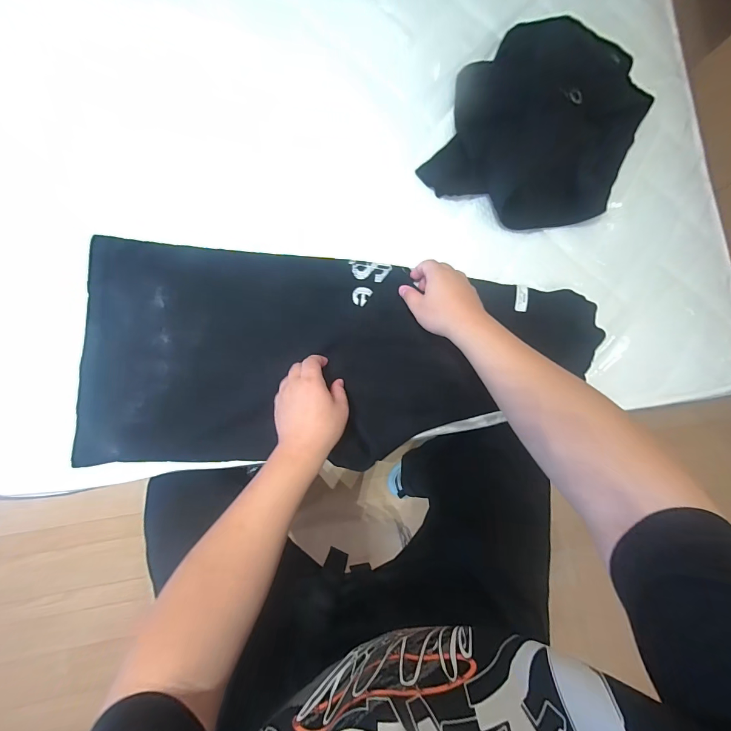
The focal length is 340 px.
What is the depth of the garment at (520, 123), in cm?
50.9
